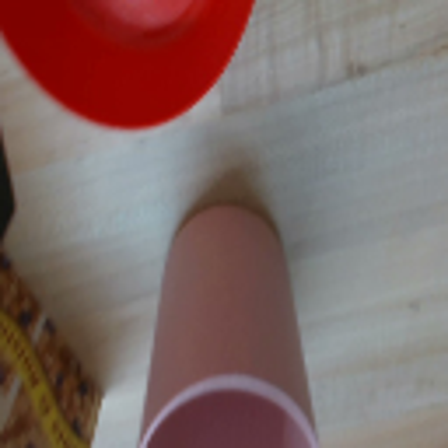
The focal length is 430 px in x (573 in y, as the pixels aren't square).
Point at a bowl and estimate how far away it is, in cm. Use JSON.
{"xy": [131, 54], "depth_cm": 18.8}
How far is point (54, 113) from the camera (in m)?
0.21
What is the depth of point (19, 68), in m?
0.20
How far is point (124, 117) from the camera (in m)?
0.17
